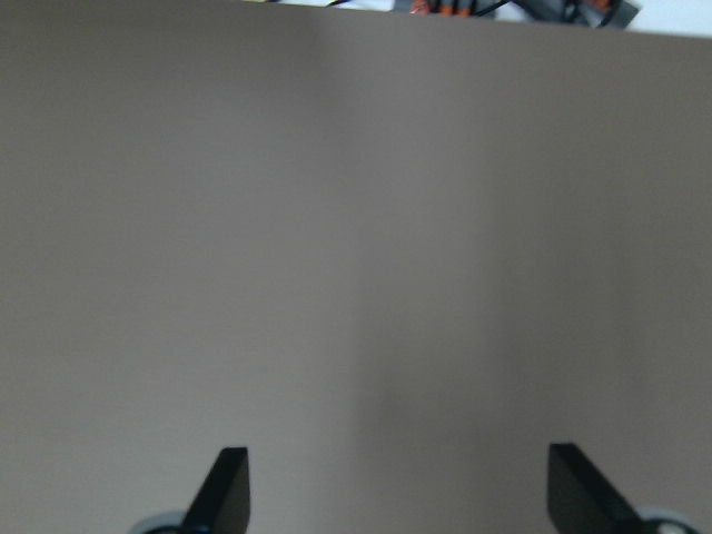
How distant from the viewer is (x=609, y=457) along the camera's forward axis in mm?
303

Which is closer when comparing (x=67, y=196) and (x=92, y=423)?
(x=92, y=423)

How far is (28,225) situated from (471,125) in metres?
0.310

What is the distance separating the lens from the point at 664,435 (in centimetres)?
30.8

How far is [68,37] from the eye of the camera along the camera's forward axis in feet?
1.237

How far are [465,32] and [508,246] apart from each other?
175 mm

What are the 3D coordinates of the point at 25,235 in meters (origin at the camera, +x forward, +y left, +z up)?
(0.336, 0.220, 0.020)

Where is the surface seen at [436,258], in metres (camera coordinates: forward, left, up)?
(0.341, -0.050, 0.005)

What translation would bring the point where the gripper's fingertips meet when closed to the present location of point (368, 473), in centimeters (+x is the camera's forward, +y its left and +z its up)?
(13.9, 0.7, -6.2)

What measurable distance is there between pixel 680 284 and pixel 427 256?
16.9cm

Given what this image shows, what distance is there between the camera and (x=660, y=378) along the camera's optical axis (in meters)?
0.319

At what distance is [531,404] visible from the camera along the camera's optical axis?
313mm

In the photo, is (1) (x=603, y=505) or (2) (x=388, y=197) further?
(2) (x=388, y=197)

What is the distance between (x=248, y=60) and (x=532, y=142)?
8.48 inches

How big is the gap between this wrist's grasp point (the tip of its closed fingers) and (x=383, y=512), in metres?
0.157

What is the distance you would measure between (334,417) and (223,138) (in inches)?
7.99

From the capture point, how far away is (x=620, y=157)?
14.59 inches

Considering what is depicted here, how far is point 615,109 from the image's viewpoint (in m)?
0.383

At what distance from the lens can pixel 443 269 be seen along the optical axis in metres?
0.339

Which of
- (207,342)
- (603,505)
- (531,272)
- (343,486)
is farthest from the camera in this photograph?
(531,272)

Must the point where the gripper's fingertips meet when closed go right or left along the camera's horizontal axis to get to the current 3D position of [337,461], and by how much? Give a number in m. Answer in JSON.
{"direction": "left", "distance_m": 0.025}

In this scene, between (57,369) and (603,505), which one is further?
(57,369)

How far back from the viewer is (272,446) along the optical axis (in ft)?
0.992

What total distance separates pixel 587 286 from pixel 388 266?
5.18 inches

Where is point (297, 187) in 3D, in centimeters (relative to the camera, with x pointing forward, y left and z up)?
(35.1, 4.3, 5.4)

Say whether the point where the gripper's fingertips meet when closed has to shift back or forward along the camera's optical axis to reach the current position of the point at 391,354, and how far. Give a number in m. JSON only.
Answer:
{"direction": "forward", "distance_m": 0.160}

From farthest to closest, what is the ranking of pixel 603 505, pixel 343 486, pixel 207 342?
pixel 207 342 > pixel 343 486 > pixel 603 505
